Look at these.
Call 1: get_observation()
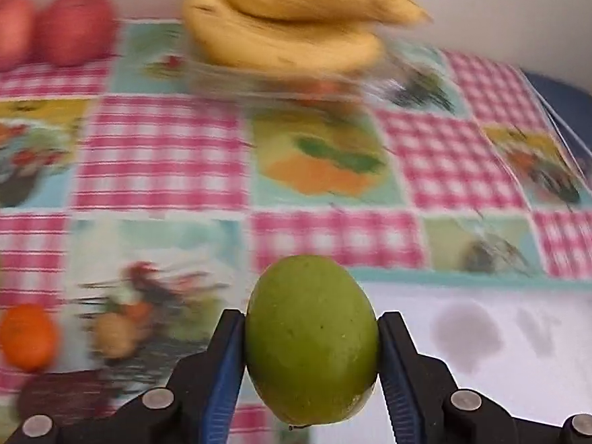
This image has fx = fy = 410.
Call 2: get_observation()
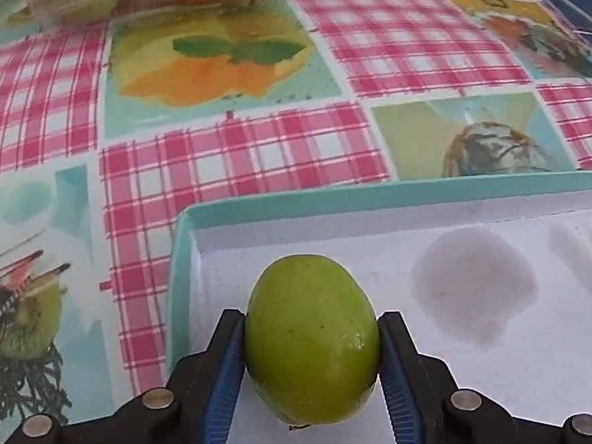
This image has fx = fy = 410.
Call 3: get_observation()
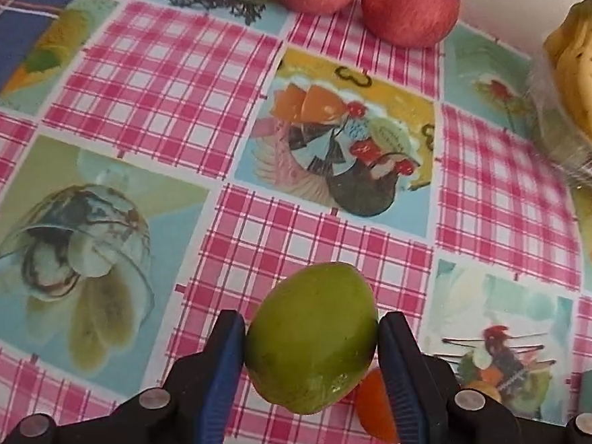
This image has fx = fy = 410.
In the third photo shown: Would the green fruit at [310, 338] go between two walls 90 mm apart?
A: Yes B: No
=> A
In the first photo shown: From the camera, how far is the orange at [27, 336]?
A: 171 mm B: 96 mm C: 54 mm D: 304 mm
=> A
